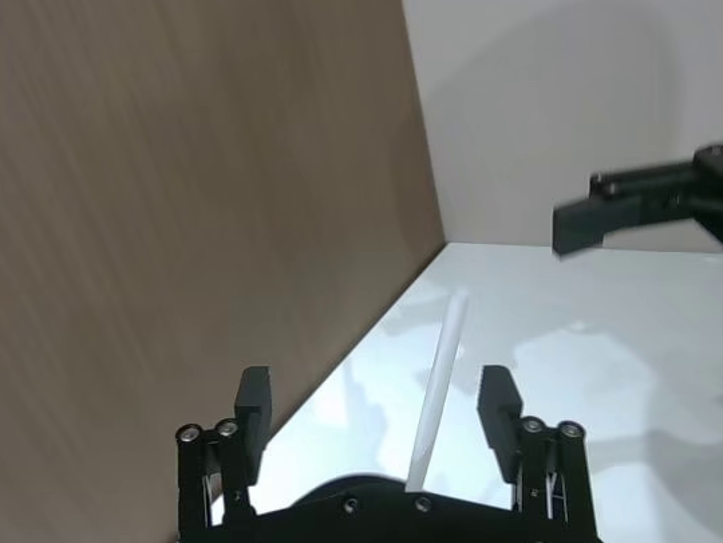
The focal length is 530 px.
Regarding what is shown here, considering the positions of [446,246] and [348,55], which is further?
[446,246]

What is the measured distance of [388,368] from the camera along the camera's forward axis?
1.566ft

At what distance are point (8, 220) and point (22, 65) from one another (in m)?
0.08

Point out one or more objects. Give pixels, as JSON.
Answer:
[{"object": "white straw", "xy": [437, 389]}]

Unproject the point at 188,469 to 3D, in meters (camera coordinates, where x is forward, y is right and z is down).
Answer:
(0.139, -0.046, 0.053)

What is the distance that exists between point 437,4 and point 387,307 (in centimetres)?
32.7

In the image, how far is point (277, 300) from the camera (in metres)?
0.45

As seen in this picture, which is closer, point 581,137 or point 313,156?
point 313,156

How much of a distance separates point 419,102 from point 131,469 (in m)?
0.47

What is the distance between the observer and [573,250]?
0.641ft

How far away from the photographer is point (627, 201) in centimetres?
19.3

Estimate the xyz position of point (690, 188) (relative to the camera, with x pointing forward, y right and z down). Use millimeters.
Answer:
(194, 121, -31)

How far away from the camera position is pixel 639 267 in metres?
0.57

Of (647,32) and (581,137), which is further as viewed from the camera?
(581,137)

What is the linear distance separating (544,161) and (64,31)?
0.47 metres

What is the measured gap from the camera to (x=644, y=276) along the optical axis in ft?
1.80

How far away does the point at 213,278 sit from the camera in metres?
0.39

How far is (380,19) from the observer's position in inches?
20.96
